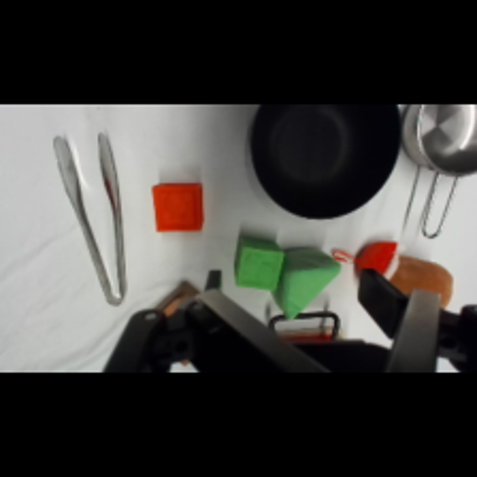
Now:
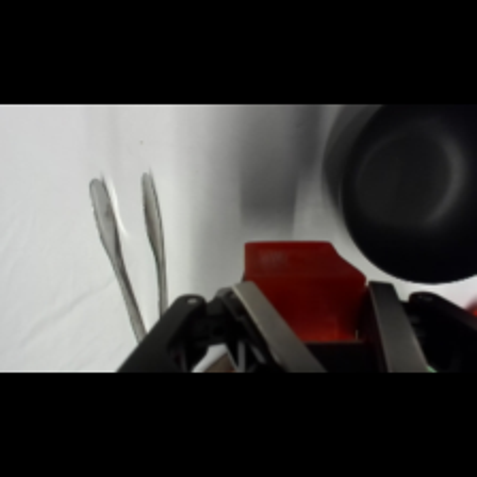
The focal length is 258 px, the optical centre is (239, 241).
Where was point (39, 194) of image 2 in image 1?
[7, 149]
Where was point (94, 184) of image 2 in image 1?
[58, 141]
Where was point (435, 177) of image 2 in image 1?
[331, 143]
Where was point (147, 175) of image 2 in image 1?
[103, 134]
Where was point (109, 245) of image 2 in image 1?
[72, 195]
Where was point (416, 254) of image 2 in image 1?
[315, 200]
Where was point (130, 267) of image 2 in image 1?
[91, 214]
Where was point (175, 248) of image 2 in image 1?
[129, 197]
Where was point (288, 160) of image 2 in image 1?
[218, 126]
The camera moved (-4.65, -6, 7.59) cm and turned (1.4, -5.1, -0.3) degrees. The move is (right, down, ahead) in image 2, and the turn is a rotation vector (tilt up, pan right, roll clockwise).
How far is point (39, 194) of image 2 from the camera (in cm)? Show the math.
Match in image 1: (7, 149)
Lens distortion: small
Without the rotation = (7, 149) rotated by (-1.4, 5.1, 0.3) degrees = (48, 161)
Shift in y = 161 - 194 = -33 px
Pixels from centre = 161 - 241 = -80 px
Depth = (focal length · move down - pixels from centre · move ahead) / shift = (258 · (-6) - (-80) · 7.59) / (-33) = (-1548 - (-607.2)) / (-33) = -940.8 / (-33) = 28.5 cm
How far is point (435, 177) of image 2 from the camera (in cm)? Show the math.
Match in image 1: (331, 143)
Lens distortion: small
Without the rotation = (331, 143) rotated by (-1.4, 5.1, 0.3) degrees = (357, 147)
Shift in x = 357 - 435 = -78 px
Pixels from centre = 357 - 239 = 118 px
Depth = (focal length · move right - pixels from centre · move ahead) / shift = (258 · (-4.65) - 118 · 7.59) / (-78) = (-1199.7 - 895.62) / (-78) = -2095.32 / (-78) = 26.9 cm
